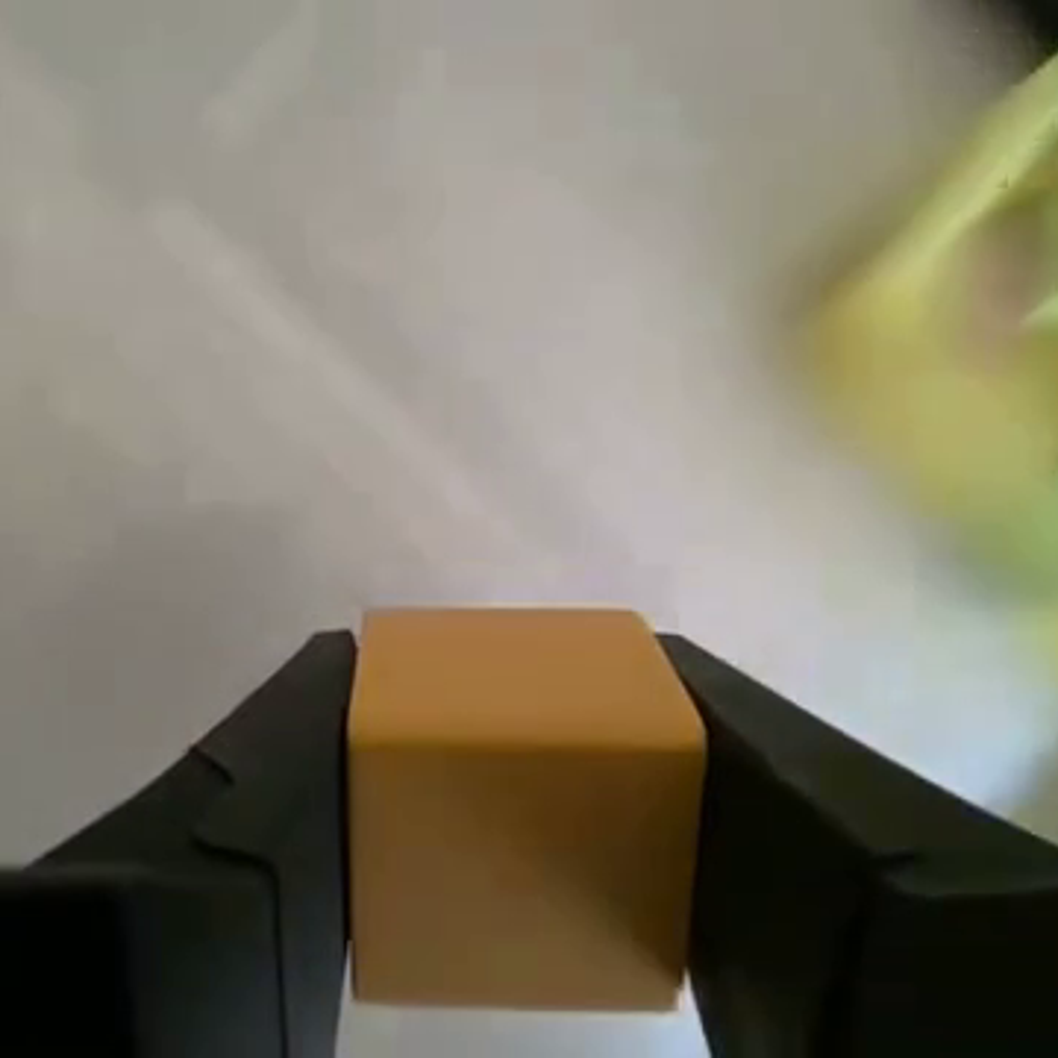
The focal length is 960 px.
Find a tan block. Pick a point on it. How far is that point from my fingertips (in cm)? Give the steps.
Where the fingertips would meet: pixel (486, 695), depth ≈ 10.9 cm
Tan block: pixel (524, 715), depth ≈ 8.5 cm
Forward = object depth − fingertip depth = 8.5 − 10.9 = -2.4 cm
Right of the fingertips ≈ 0.1 cm
Down from the fingertips ≈ -0.2 cm
Straight-line distance = √(forward² + right² + down²) = √((-2.4)² + 0.1² + (-0.2)²) = 2.4 cm
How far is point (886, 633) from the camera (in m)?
0.26
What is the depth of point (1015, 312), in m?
0.26
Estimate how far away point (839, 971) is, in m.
0.06
